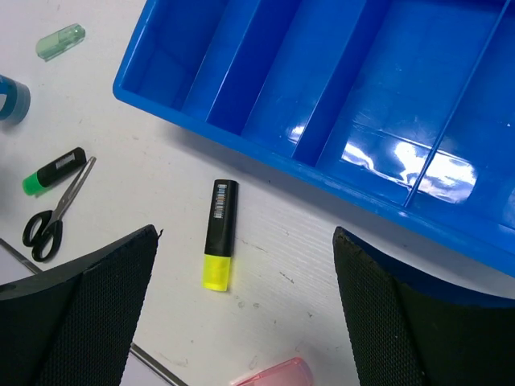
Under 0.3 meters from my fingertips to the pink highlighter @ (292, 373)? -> yes
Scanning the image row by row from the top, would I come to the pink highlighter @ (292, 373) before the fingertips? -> no
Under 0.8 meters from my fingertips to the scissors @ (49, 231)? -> yes
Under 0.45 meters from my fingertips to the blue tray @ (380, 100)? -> yes
